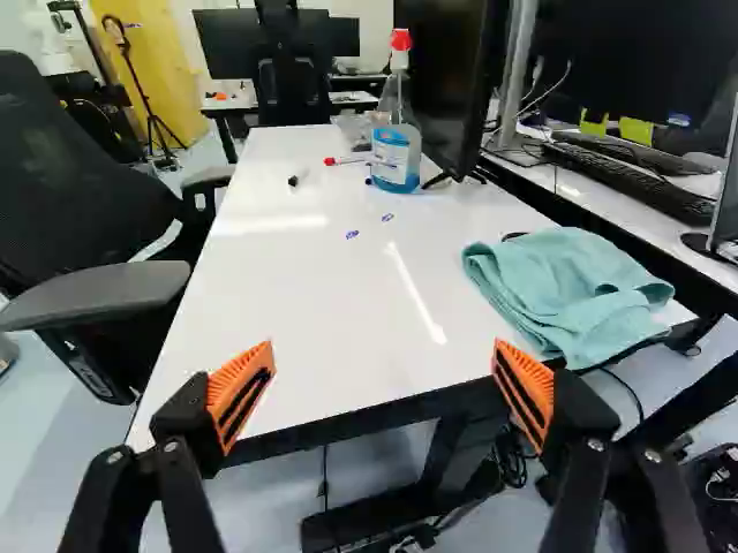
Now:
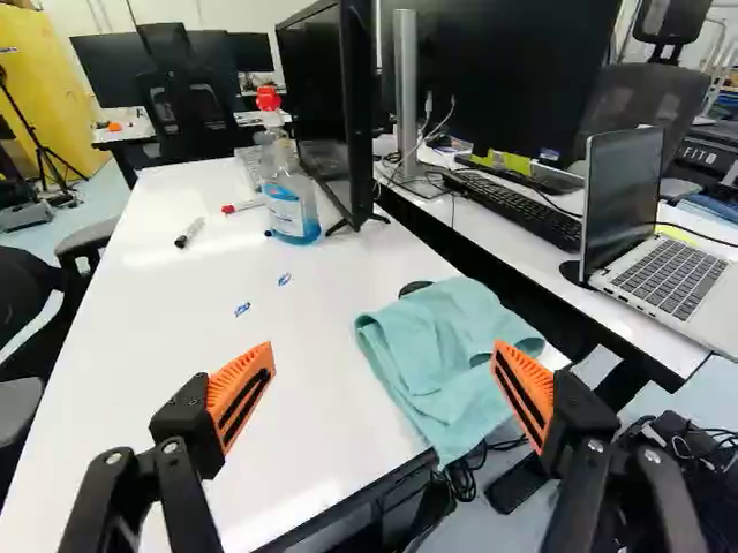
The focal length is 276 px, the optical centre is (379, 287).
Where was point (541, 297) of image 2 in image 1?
[659, 263]
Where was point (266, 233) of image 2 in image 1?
[367, 181]
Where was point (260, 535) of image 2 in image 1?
[392, 391]
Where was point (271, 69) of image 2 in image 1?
[357, 54]
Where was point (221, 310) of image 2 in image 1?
[336, 232]
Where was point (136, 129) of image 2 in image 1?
[239, 100]
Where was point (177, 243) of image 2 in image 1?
[290, 181]
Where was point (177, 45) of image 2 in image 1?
[287, 18]
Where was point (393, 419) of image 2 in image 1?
[508, 333]
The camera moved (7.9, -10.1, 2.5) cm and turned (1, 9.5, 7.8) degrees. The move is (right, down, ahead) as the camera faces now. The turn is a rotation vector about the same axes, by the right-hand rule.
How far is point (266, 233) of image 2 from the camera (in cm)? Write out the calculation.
Match in image 1: (367, 181)
Lens distortion: small
Without the rotation = (367, 181) rotated by (-1, -9.5, -7.8) degrees = (306, 190)
Disparity in y = 190 - 233 = -43 px
Pixels from centre = 190 - 287 = -97 px
Depth = (focal length · move down - pixels from centre · move ahead) / disparity = (276 · (-10.1) - (-97) · 2.5) / (-43) = (-2787.6 - (-242.5)) / (-43) = -2545.1 / (-43) = 59.2 cm
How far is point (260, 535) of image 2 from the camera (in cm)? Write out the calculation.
Match in image 1: (392, 391)
Lens distortion: small
Without the rotation = (392, 391) rotated by (-1, -9.5, -7.8) degrees = (361, 397)
Disparity in y = 397 - 535 = -138 px
Pixels from centre = 397 - 287 = 110 px
Depth = (focal length · move down - pixels from centre · move ahead) / disparity = (276 · (-10.1) - 110 · 2.5) / (-138) = (-2787.6 - 275) / (-138) = -3062.6 / (-138) = 22.2 cm
